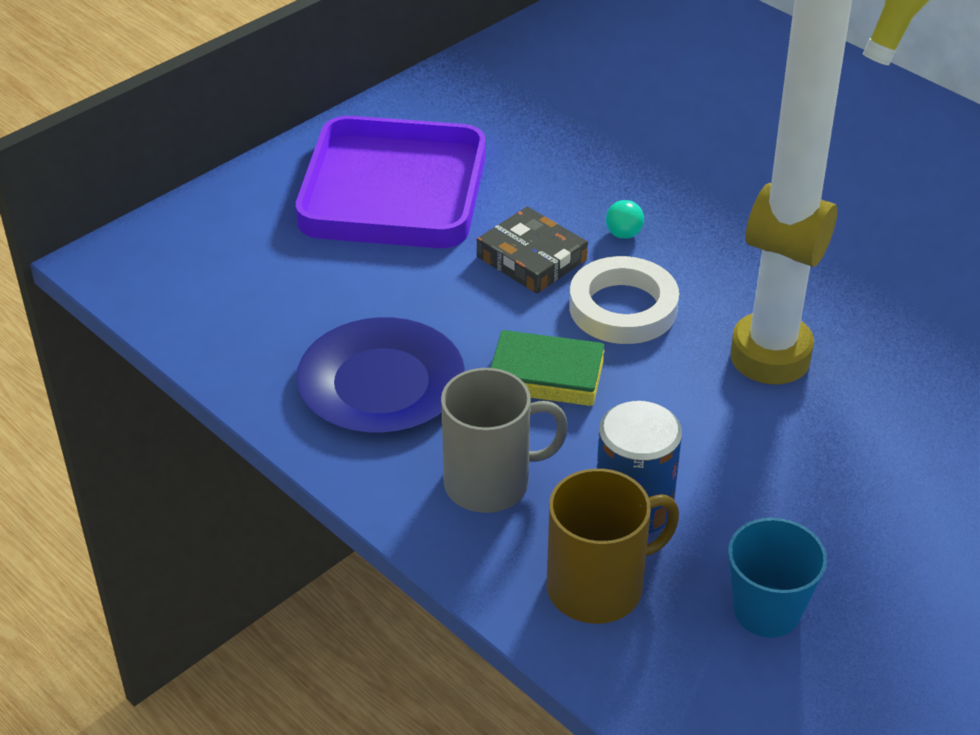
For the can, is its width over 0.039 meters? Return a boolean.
true
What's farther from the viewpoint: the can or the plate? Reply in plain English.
It's the plate.
